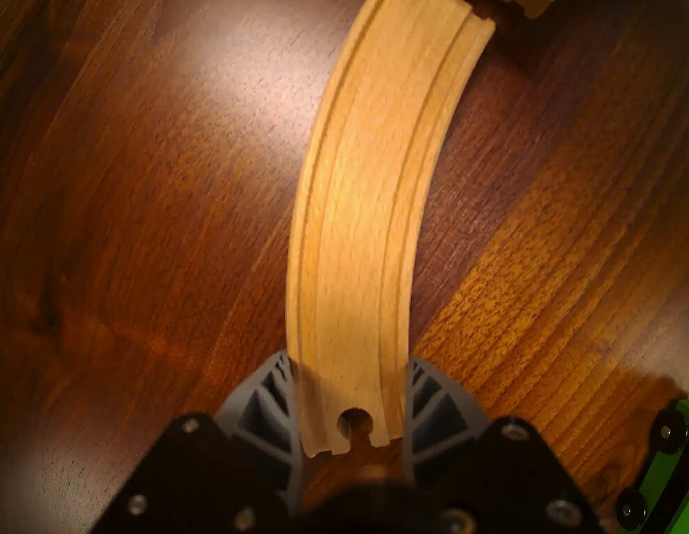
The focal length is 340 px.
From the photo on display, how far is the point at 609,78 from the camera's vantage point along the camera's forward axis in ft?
0.351

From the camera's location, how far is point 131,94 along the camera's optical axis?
113 mm

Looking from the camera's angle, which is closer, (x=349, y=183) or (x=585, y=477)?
(x=349, y=183)

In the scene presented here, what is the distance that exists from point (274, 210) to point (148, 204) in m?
0.047

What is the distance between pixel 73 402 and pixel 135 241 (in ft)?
0.260

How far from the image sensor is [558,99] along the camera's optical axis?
0.109 metres

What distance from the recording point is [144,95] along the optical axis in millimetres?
113

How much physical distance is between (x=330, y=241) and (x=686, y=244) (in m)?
0.144

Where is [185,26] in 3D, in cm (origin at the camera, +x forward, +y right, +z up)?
(11.0, -5.8, 8.7)

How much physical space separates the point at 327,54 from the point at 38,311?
0.502 ft

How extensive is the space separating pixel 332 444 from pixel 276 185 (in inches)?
3.64

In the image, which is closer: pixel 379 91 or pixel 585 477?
pixel 379 91

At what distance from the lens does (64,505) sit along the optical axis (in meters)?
0.137

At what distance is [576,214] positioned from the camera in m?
0.114

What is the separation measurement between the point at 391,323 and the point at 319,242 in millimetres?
35

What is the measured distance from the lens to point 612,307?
0.117m

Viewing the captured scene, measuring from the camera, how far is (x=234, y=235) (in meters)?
0.118

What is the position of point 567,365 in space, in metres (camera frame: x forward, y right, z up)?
(0.120, 0.086, -0.038)

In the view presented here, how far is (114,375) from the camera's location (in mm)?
126

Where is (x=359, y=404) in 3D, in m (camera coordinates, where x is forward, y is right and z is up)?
(0.113, 0.005, -0.047)

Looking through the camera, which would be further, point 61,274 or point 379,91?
point 61,274
